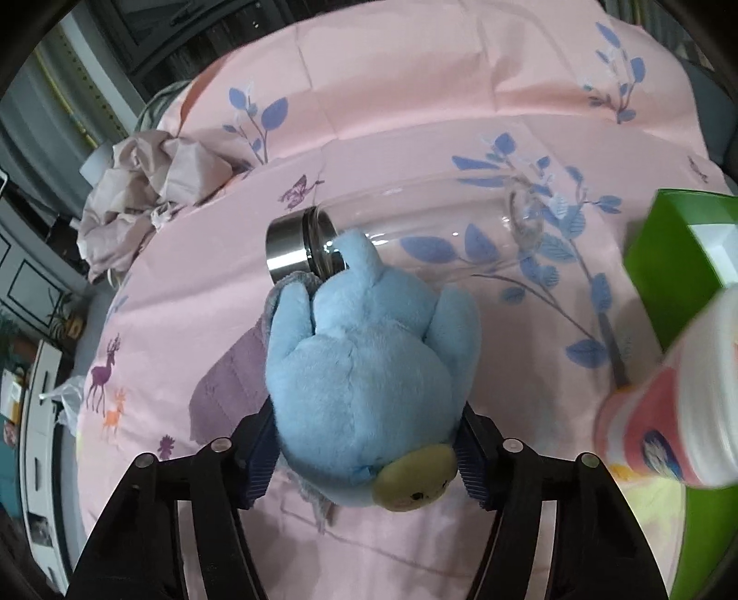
Question: depth of the light blue plush toy near (365, 365)
Round it.
Answer: 3 inches

Question: Give me the depth of the steel cap near (300, 245). Round it.
Answer: 6 inches

Question: How far back from the surface at (269, 434) is the surface at (418, 208) along the optical axis? Round it.
Answer: 3 inches

Question: i need the depth for the surface at (466, 265)
Round it.
Answer: 7 inches

